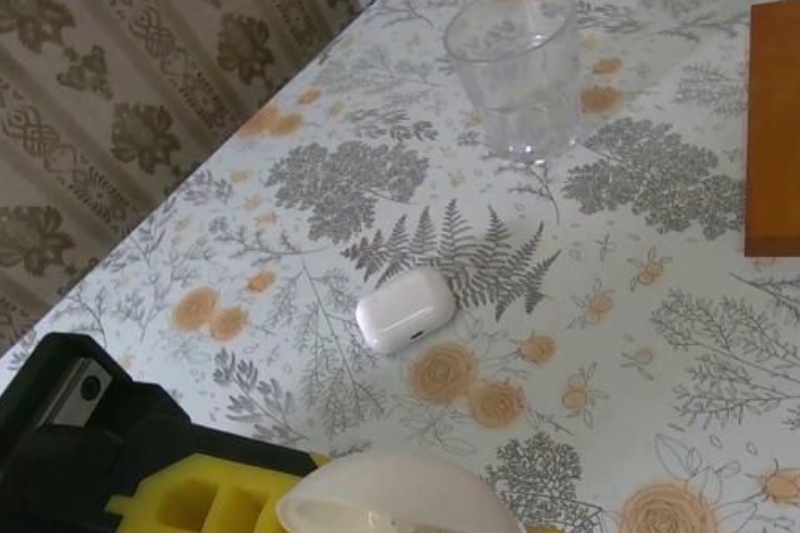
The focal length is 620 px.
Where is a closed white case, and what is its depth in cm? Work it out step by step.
Location: (406, 308)
Edge pixels: (362, 333), (449, 286)
Size in the image = sqrt((449 - 362)^2 + (333 - 286)^2) = 99 px
True size: about 6.0 cm
Distance from the camera = focal length * true size / size in the image = 620 * 6.0 / 99 = 37.6 cm
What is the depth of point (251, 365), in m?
0.409
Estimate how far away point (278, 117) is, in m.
0.574
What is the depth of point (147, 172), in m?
0.614
